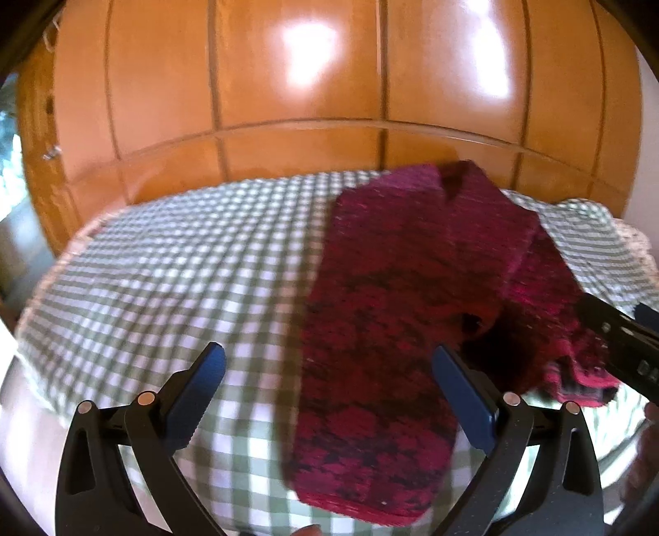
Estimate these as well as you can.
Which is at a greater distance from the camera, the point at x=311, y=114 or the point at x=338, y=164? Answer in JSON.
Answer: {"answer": "point at x=338, y=164"}
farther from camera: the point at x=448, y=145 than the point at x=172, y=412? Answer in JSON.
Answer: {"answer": true}
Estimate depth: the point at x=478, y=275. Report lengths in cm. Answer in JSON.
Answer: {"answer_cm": 17.4}
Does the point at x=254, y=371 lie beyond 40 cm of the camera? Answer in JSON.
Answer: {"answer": false}
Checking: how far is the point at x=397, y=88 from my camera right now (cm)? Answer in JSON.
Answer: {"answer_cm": 43.9}
